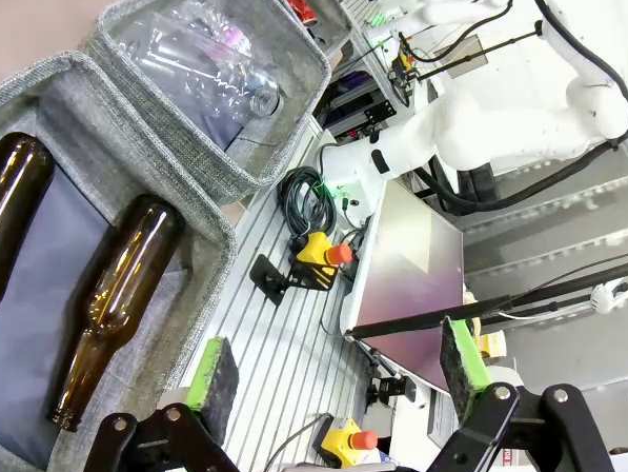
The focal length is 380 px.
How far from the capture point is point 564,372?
2.19 metres

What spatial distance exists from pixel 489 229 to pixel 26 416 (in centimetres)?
343.4

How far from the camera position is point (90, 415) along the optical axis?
0.23 m

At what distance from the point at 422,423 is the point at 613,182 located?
118.59 inches

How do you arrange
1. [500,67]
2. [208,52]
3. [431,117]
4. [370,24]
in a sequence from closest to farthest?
[208,52] → [431,117] → [370,24] → [500,67]

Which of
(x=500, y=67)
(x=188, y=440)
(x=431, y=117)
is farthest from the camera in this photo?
(x=500, y=67)

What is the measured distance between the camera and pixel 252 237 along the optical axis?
0.66 meters

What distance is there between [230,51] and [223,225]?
256 mm

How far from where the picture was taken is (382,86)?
5.697 ft

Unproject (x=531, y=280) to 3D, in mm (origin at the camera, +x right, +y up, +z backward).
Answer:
(1698, -348, -2633)

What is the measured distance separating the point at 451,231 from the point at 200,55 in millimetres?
977

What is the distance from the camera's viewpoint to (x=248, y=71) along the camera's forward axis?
505 millimetres

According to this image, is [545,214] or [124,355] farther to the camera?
[545,214]

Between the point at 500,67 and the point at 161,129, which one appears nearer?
the point at 161,129

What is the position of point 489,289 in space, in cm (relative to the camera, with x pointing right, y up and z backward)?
(141.2, -42.7, -283.1)

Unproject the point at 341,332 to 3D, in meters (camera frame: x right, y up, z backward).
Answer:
(0.055, -0.194, -0.751)

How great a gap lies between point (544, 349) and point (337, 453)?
248.7 cm

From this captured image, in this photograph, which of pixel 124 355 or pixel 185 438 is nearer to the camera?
pixel 185 438

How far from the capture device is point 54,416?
204 mm

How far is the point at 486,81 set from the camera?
9.151ft

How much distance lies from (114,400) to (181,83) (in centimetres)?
34.5

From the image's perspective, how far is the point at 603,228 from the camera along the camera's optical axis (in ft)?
7.92

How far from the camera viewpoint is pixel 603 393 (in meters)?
1.88
